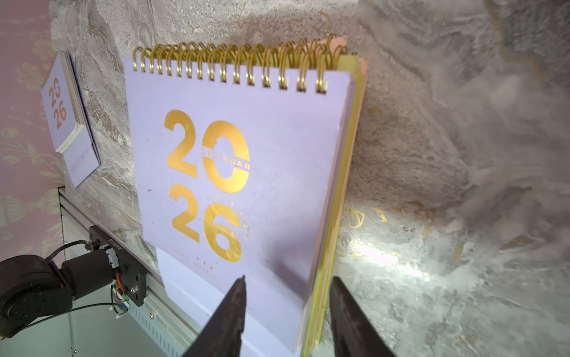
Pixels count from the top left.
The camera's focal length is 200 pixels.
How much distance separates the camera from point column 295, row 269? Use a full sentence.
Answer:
The picture puts point column 295, row 269 at a depth of 0.102m.
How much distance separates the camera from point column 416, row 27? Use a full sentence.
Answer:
The picture puts point column 416, row 27 at a depth of 0.125m.
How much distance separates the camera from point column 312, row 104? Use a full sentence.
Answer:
The picture puts point column 312, row 104 at a depth of 0.081m.
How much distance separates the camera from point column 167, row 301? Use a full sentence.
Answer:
The picture puts point column 167, row 301 at a depth of 0.311m.
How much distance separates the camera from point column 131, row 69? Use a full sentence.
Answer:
The picture puts point column 131, row 69 at a depth of 0.130m.
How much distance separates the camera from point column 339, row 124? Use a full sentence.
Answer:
The picture puts point column 339, row 124 at a depth of 0.078m.
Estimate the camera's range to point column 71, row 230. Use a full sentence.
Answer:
Point column 71, row 230 sits 0.502m from the camera.
